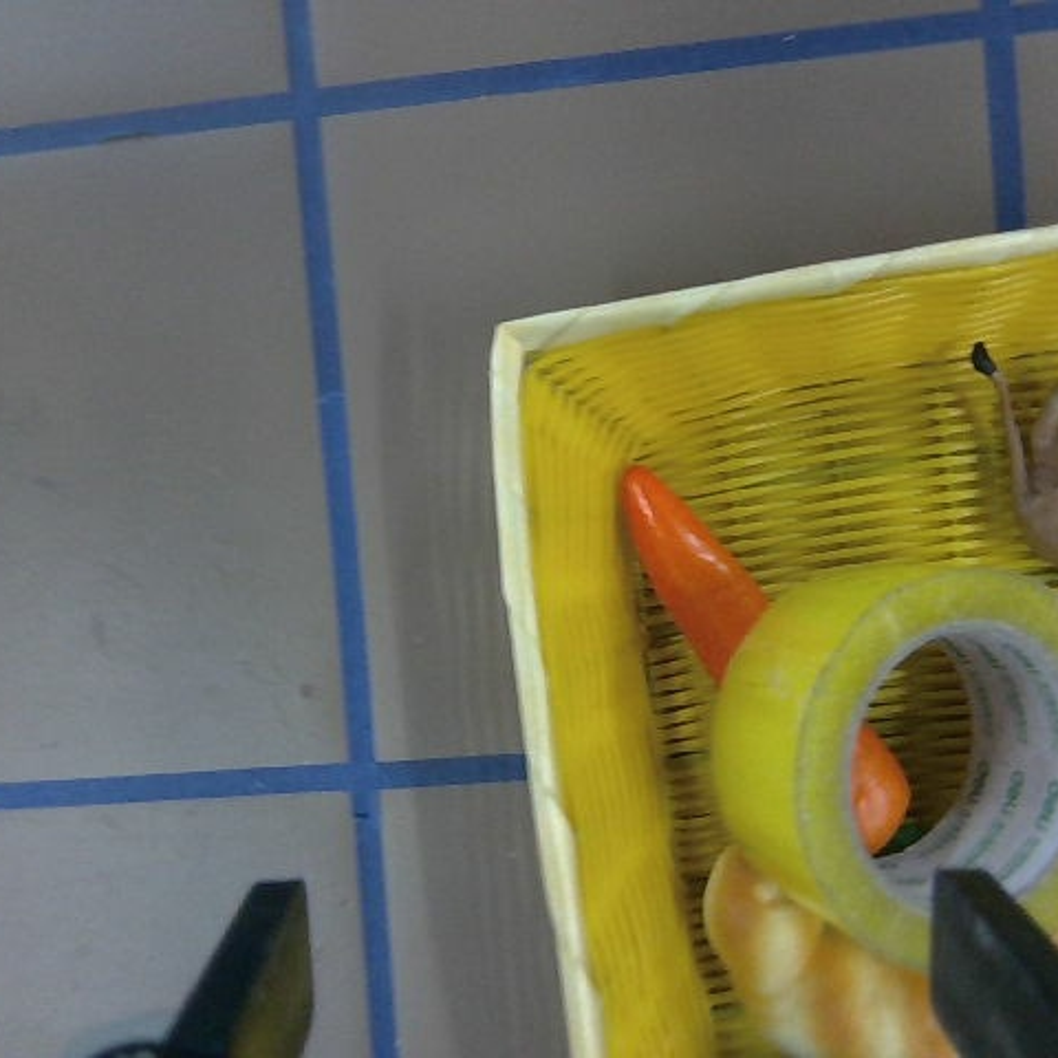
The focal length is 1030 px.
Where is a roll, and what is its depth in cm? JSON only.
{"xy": [1034, 816], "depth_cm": 30.5}
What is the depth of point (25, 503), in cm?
37.8
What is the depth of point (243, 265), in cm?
36.6
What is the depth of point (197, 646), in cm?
37.5
